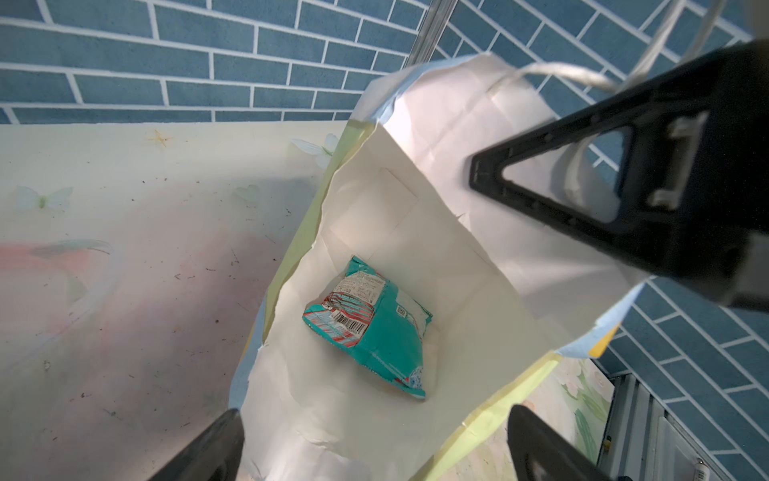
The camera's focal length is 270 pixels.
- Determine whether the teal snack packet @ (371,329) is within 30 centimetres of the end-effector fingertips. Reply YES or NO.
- YES.
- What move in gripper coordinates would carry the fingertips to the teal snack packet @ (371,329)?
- Left by 0.1 centimetres / down by 8.1 centimetres / forward by 14.2 centimetres.
